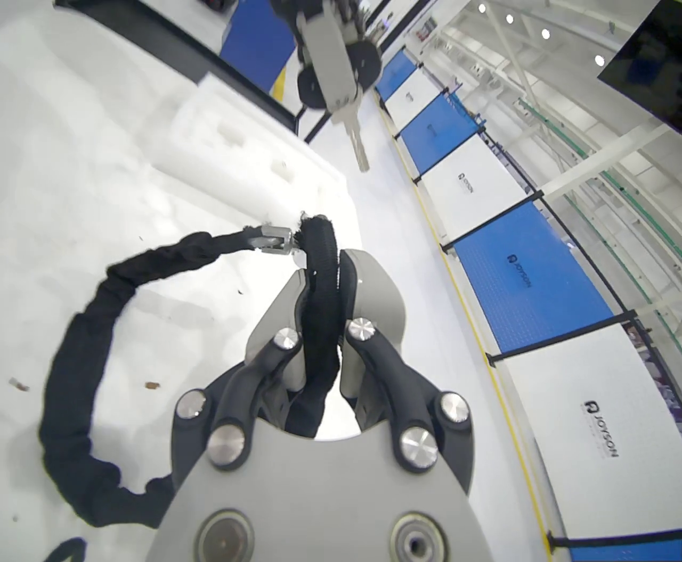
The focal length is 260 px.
farther item, the surface at (461, 76) vs the surface at (252, 40): the surface at (461, 76)
depth gap the surface at (328, 60) vs the surface at (269, 328): 2.3 inches
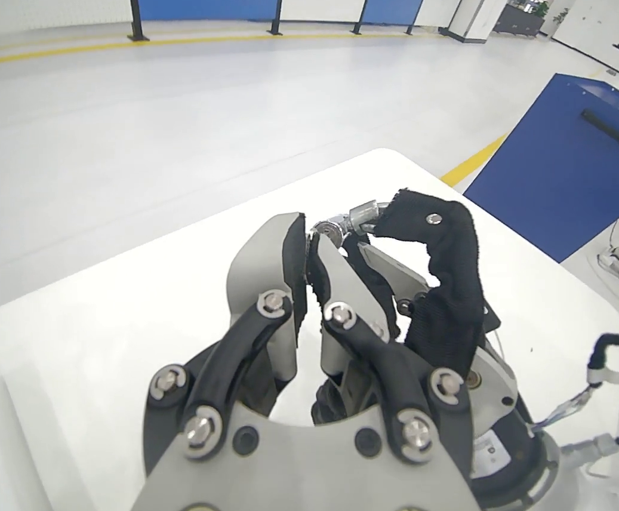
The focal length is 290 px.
farther item, the surface at (75, 448) vs the surface at (133, 181): the surface at (133, 181)
depth gap the surface at (333, 76) vs the surface at (34, 93): 40.0 inches
